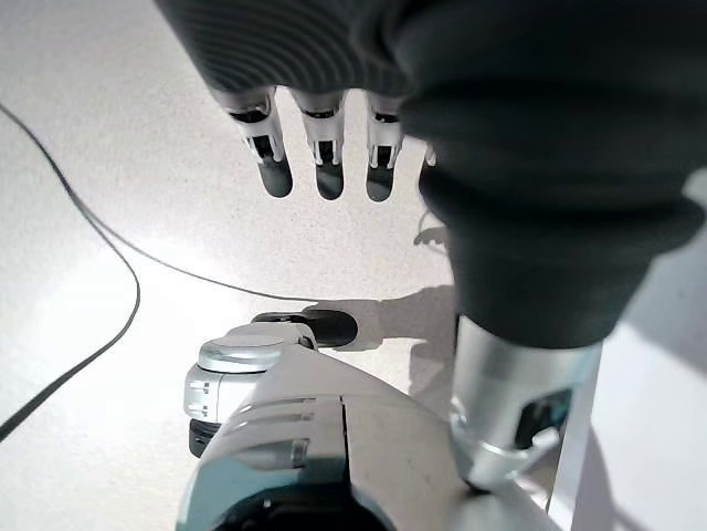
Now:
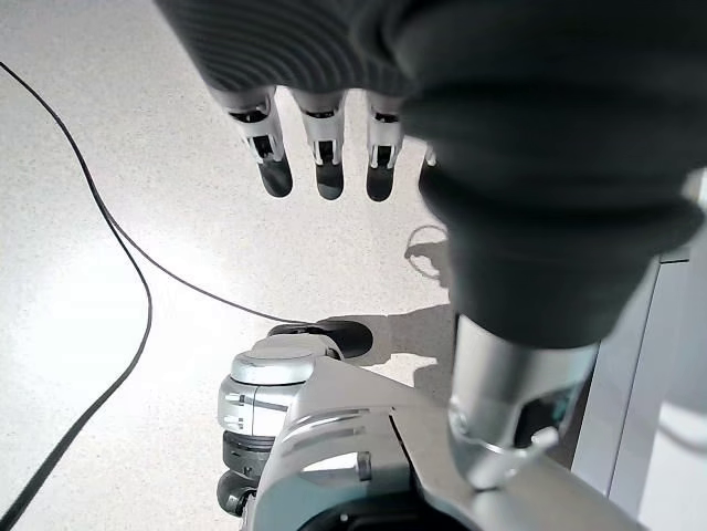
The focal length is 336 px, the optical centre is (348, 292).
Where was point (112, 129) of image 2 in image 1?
[76, 130]
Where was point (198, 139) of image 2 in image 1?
[164, 133]
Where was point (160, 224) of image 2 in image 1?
[134, 222]
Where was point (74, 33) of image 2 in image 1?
[30, 35]
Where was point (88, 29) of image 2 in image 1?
[44, 29]
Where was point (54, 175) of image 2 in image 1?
[23, 182]
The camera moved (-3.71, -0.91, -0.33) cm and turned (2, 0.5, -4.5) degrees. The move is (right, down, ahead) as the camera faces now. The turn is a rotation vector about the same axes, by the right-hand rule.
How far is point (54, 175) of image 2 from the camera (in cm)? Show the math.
In image 1: (23, 182)
Lens distortion: small
Without the rotation = (23, 182) rotated by (-2, -0.5, 4.5) degrees = (30, 169)
Parallax in x = 30 - 54 = -24 px
Pixels from centre = 30 - 348 = -318 px
Depth = (focal length * move right - pixels from centre * move ahead) / parallax = (336 * (-3.71) - (-318) * (-0.33)) / (-24) = (-1246.56 - 104.94) / (-24) = -1351.5 / (-24) = 56.3 cm
